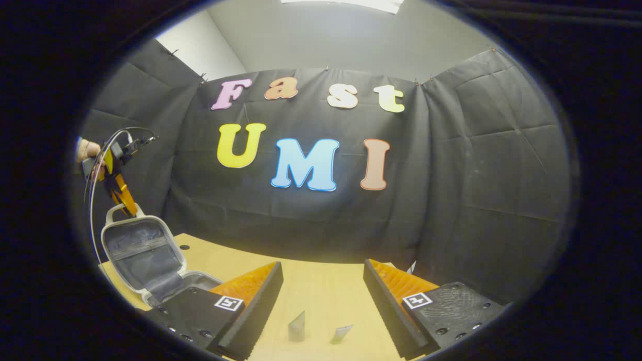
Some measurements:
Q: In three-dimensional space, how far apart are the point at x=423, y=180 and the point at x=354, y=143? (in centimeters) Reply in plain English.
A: In the real scene, the point at x=423, y=180 and the point at x=354, y=143 are separated by 44.4 centimeters, point to point.
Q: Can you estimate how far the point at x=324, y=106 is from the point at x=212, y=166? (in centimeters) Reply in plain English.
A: Measured in 3D, the distance from the point at x=212, y=166 to the point at x=324, y=106 is 74.8 centimeters.
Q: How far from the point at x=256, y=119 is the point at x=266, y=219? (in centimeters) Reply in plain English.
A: The direct distance between the point at x=266, y=219 and the point at x=256, y=119 works out to 63.8 centimeters.
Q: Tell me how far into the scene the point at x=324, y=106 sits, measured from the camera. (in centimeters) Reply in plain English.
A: Seen from the camera, the point at x=324, y=106 lies at a depth of 85.2 centimeters.
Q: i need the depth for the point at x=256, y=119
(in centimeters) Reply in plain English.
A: The distance from the camera to the point at x=256, y=119 is 84.8 centimeters.
